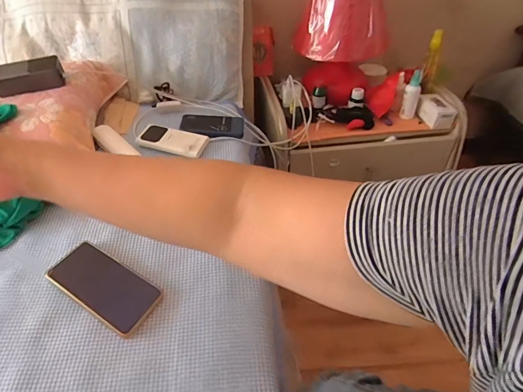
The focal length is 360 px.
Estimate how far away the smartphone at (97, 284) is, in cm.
51.3
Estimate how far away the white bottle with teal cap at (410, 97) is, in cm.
97.7
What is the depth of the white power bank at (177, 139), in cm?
76.9
